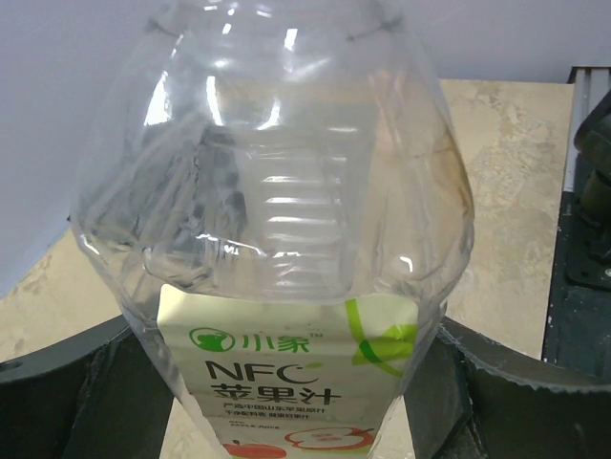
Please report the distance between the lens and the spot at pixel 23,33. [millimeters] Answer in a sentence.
Along the camera's viewing axis, the spot at pixel 23,33 is 546 mm out.

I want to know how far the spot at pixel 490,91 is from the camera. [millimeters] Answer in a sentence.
In camera coordinates, the spot at pixel 490,91 has a depth of 595 mm.

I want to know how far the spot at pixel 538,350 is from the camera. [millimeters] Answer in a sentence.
The z-distance from the camera to the spot at pixel 538,350 is 349 mm.

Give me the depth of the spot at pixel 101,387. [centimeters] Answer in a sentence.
The spot at pixel 101,387 sits 8 cm from the camera.

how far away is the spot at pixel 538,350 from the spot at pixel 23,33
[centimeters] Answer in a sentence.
The segment joining the spot at pixel 23,33 and the spot at pixel 538,350 has a length of 78 cm.

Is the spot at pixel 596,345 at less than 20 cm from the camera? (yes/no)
no

